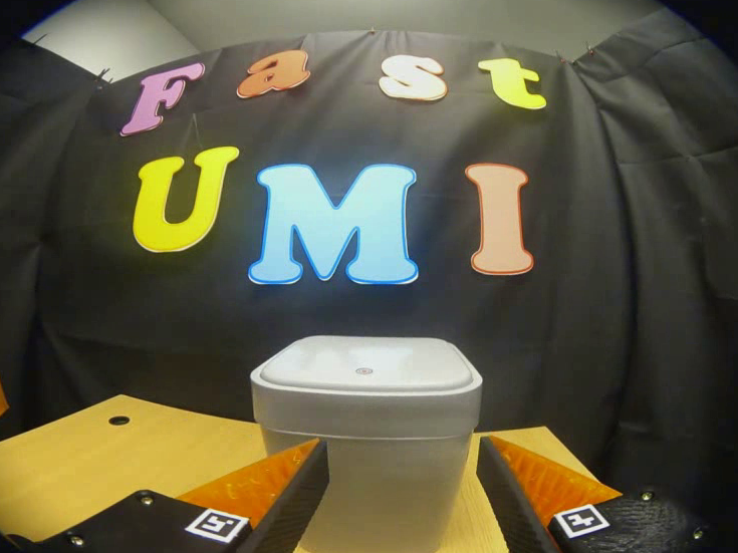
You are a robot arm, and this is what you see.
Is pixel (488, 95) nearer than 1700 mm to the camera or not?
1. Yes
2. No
1
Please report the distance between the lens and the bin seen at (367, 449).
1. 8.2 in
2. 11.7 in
1
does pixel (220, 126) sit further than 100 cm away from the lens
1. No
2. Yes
1
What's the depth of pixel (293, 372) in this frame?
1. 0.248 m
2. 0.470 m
1
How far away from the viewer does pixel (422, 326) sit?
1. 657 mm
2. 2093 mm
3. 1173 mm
1
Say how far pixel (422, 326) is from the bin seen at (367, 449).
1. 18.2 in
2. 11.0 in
1
